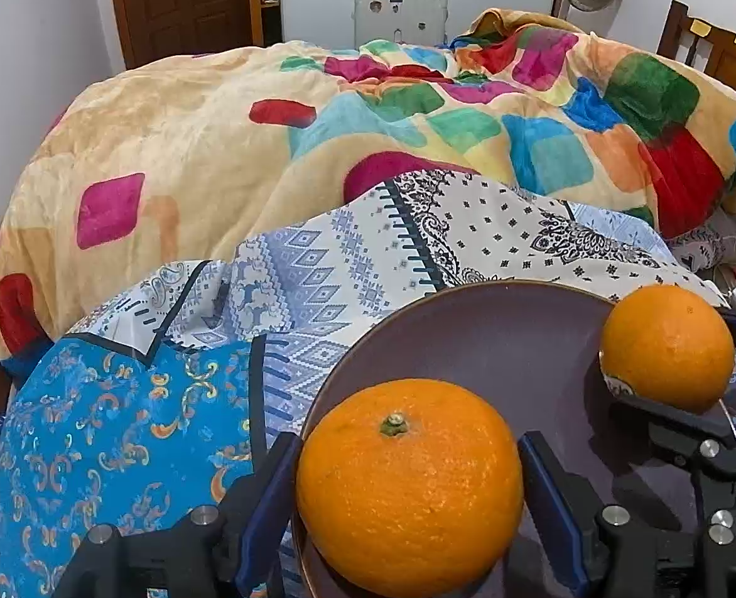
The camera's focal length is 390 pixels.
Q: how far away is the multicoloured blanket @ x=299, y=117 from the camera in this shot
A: 43.4 cm
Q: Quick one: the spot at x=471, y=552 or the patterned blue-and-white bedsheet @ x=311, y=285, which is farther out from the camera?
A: The patterned blue-and-white bedsheet @ x=311, y=285
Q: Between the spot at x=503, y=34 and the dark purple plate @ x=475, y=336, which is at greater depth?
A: The spot at x=503, y=34
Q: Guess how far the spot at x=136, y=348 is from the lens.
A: 24.5 cm
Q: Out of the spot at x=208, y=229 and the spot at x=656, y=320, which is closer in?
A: The spot at x=656, y=320
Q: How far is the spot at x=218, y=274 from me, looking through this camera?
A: 29.8 cm
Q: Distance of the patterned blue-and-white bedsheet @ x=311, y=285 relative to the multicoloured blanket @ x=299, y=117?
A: 25.5 cm
